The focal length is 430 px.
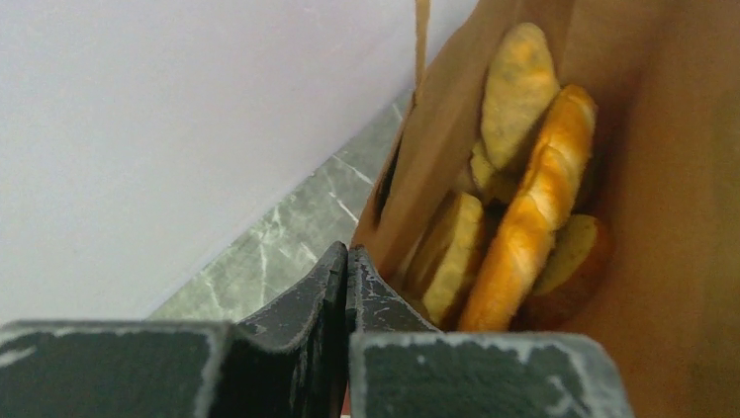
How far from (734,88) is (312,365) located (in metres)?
0.222

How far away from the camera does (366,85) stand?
1.476 ft

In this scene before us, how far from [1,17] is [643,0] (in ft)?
1.186

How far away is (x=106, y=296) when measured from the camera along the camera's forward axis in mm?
412

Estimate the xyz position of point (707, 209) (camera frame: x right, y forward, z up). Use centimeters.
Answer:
(15.7, 19.7, 0.0)

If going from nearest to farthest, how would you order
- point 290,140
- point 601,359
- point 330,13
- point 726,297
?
point 601,359, point 726,297, point 330,13, point 290,140

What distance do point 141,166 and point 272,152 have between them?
123 mm

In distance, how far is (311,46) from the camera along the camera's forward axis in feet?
1.211

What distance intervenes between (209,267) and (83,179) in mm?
172

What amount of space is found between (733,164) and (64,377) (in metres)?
0.238

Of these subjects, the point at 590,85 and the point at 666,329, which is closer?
the point at 666,329

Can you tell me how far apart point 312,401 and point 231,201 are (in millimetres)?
393

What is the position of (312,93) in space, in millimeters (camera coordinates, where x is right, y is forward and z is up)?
(-56, 407, 111)

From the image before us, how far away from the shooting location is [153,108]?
31.4 cm

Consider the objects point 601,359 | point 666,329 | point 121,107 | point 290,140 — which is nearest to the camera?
point 601,359

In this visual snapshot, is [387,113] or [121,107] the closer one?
[121,107]

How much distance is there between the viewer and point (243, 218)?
462mm

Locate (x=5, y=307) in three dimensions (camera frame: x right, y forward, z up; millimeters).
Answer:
(-303, 348, -82)

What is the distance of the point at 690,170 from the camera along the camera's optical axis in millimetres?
216

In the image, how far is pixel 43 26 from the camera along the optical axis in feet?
0.776

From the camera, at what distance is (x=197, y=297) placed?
0.450 metres

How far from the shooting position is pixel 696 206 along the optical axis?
207 mm

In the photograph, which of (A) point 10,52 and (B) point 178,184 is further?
(B) point 178,184
